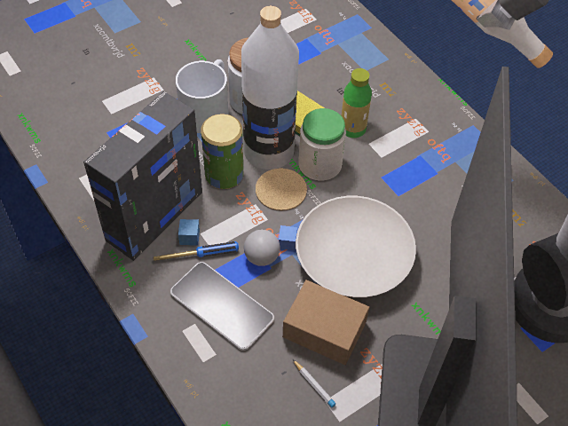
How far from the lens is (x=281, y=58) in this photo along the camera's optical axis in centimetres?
125.2

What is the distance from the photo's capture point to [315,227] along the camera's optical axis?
1360mm

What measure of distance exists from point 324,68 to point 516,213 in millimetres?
451

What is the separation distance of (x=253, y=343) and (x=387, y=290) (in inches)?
8.48

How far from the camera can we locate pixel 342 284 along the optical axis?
1315mm

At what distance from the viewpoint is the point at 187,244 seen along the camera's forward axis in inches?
53.43

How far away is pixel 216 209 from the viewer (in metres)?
1.400

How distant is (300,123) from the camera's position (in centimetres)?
147.4

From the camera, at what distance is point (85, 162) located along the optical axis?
46.75 inches

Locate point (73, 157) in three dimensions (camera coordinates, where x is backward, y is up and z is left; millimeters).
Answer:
(-1455, 95, 362)

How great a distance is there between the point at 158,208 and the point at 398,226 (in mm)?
381

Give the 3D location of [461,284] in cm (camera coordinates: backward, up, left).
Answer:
(-111.7, -9.4, -23.5)

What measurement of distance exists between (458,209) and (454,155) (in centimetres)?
26.5

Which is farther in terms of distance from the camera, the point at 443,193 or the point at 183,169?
the point at 443,193

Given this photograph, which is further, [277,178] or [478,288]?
[277,178]

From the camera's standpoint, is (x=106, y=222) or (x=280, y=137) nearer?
(x=106, y=222)

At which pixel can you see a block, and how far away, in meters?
(287, 238), 1.338 meters

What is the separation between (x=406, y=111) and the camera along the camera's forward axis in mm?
1533

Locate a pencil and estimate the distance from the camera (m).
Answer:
(315,384), 1.218 m
